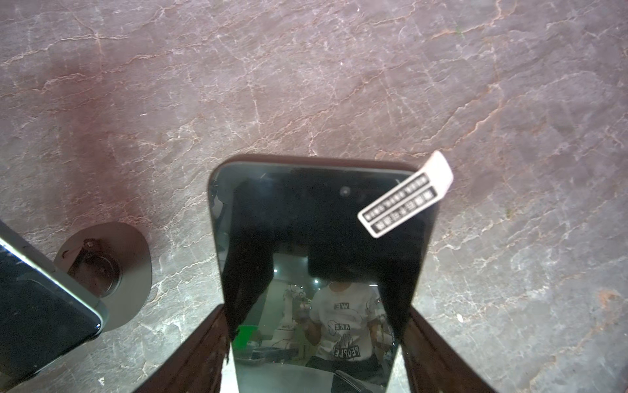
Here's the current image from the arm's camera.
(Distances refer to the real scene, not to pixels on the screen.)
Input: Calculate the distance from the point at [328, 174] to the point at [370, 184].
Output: approx. 0.013 m
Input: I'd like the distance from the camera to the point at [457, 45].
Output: approx. 0.227 m
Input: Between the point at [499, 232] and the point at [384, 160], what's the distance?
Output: approx. 0.118 m
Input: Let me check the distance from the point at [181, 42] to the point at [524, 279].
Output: approx. 0.382 m
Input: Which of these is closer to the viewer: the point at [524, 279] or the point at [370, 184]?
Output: the point at [370, 184]
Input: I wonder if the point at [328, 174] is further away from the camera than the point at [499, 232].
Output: no
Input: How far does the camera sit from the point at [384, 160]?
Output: approx. 0.205 m
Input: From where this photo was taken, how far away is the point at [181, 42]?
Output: approx. 0.223 m
